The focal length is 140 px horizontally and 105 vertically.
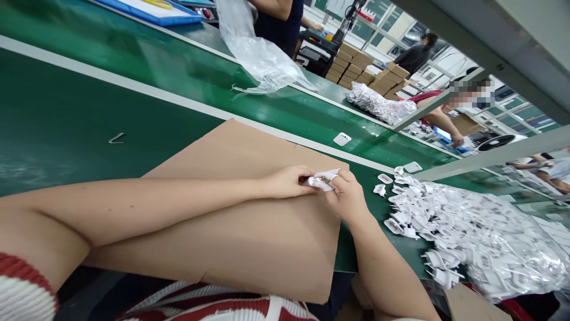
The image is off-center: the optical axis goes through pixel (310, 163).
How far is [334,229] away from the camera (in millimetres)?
296

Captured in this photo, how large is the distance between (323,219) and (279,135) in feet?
1.002

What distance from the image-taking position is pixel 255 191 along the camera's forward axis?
229mm

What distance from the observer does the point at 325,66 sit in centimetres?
232.9

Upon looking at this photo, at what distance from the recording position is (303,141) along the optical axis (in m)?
0.422

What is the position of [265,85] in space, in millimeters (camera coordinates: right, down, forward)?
(-175, -399, 539)

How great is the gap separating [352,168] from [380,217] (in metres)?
0.197

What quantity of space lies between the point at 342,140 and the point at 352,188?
0.968 feet

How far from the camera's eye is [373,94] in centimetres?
74.6

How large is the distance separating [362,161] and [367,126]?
20.61 inches

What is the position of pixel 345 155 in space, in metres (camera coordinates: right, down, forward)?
(0.116, -0.031, 0.461)

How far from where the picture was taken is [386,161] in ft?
1.811

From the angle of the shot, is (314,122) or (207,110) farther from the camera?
(314,122)

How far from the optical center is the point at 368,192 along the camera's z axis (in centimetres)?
42.1

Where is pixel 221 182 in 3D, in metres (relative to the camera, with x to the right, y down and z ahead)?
(-0.136, 0.041, 0.213)

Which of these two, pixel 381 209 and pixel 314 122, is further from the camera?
pixel 314 122

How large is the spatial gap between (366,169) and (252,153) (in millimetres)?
357

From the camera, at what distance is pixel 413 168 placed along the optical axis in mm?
563

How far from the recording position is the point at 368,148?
1.921 ft

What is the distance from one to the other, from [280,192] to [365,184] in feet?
0.967
